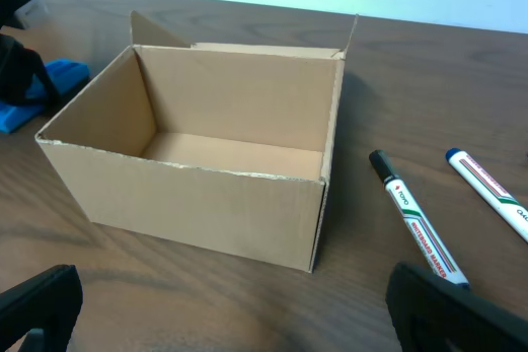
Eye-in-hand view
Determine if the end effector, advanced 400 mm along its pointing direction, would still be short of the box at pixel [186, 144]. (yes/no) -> no
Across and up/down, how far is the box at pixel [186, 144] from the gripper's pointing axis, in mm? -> left: 46 and down: 49
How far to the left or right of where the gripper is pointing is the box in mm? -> left: 46
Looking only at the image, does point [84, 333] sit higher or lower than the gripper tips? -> lower
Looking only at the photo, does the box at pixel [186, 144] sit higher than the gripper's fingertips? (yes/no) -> yes
